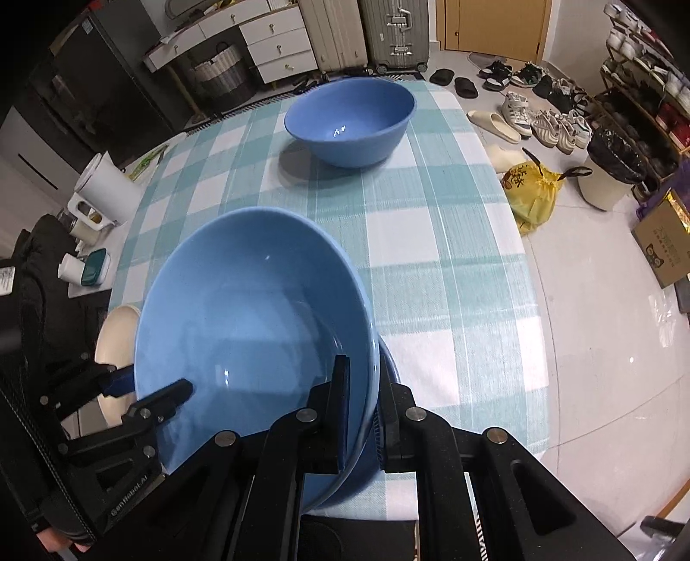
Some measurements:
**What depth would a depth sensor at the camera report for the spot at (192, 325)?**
6.5 inches

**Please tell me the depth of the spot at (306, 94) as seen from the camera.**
11.0 inches

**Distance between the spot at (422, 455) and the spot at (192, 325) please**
6.9 inches

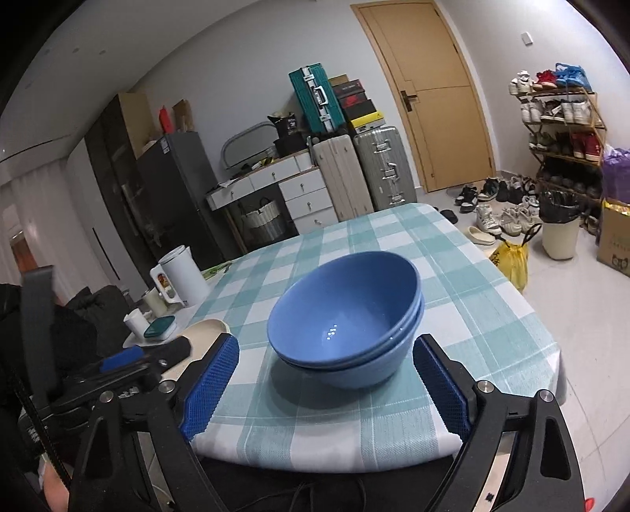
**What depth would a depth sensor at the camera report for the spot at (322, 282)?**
12.4 inches

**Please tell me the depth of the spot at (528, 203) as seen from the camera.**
40.6 inches

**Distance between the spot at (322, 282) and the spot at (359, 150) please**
60.8 inches

